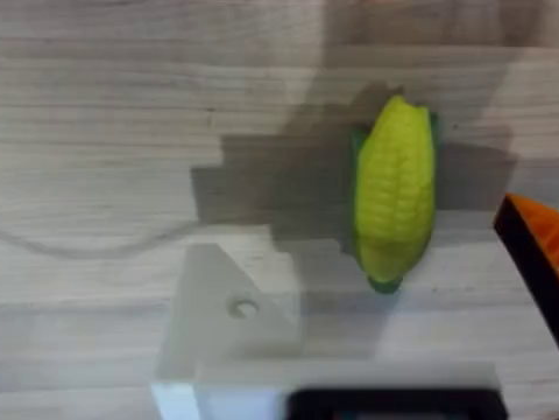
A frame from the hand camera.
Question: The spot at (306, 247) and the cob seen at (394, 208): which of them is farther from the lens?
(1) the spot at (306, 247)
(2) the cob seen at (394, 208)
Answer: 1

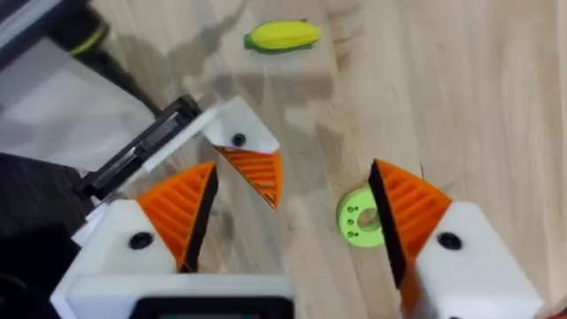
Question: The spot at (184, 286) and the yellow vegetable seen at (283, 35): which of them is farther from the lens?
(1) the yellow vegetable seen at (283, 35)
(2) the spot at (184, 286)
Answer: 1

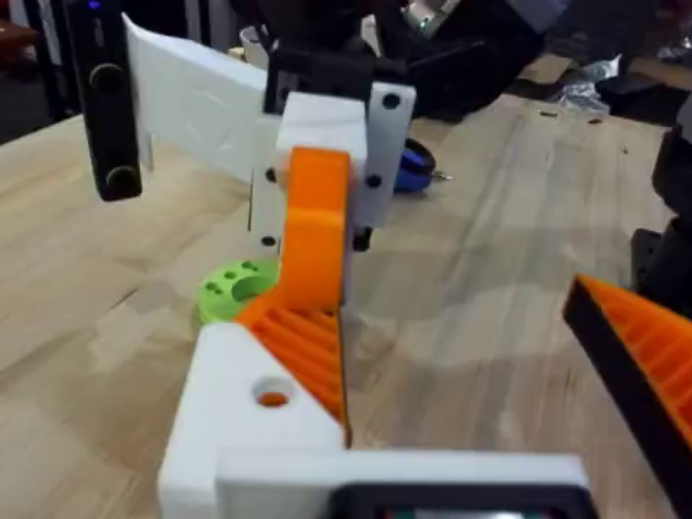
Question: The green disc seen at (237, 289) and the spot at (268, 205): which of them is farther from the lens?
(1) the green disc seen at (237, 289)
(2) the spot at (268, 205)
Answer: 1

